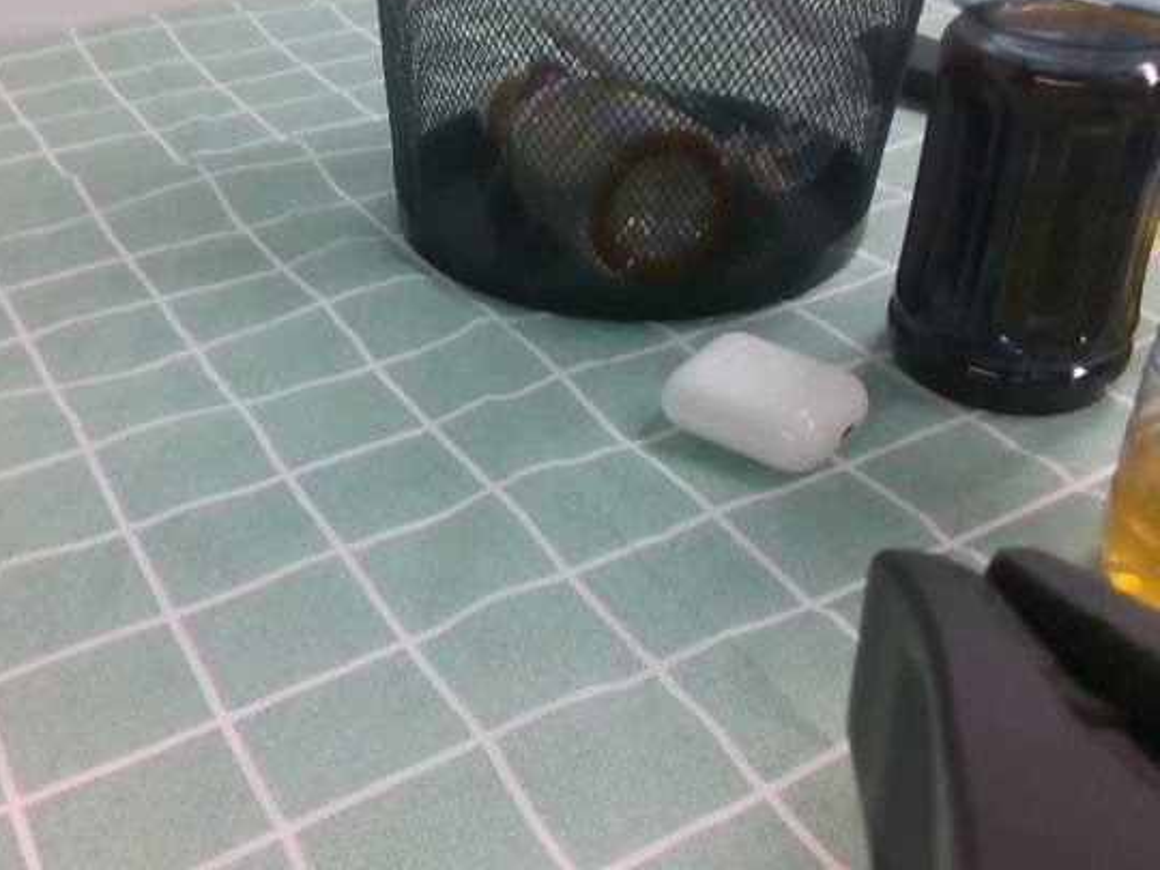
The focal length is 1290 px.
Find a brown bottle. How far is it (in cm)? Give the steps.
Position in the image: (1015, 310)
Endpoints: (995, 408), (1075, 2)
Apparent size = √((1075 - 995)² + (408 - 2)²) = 414 px
Real size ≈ 11.8 cm
Distance = focal length · real size / apparent size = 1290 · 11.8 / 414 = 36.8 cm
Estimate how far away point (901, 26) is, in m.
0.42
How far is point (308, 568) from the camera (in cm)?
34.5
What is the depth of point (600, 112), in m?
0.41
